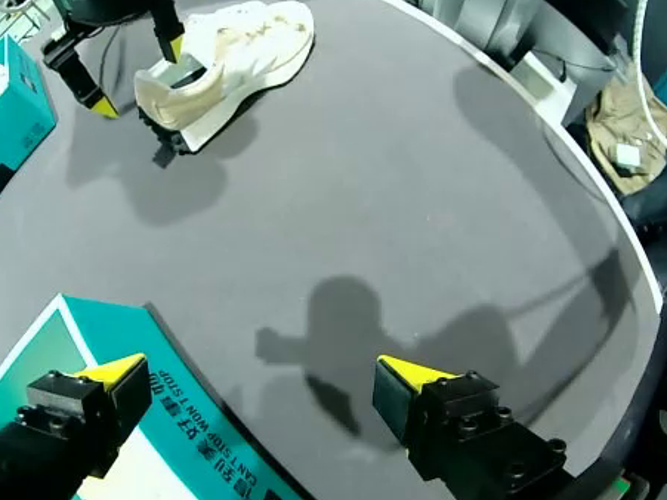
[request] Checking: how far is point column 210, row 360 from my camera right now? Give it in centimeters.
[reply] Roughly 29.5cm from the viewpoint.
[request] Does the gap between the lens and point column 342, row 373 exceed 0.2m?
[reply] Yes
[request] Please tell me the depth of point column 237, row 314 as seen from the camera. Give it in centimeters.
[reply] Depth: 30.8cm.
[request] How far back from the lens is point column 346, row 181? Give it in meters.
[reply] That's 0.349m.
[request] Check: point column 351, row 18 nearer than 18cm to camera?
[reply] No
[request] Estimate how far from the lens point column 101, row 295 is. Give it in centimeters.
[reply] 30.0cm, roughly.
